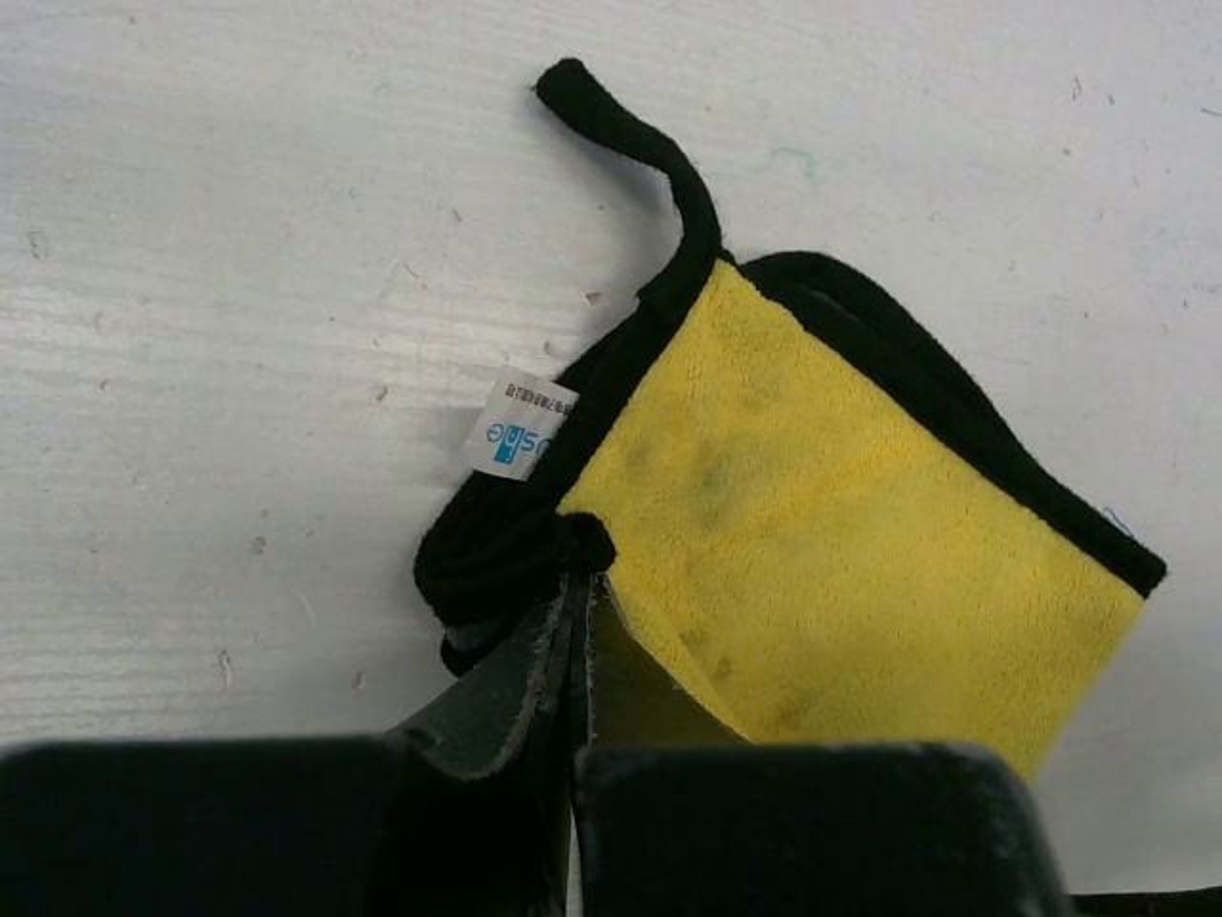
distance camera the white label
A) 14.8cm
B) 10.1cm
A
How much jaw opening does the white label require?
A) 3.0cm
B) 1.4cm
B
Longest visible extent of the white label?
2.1cm
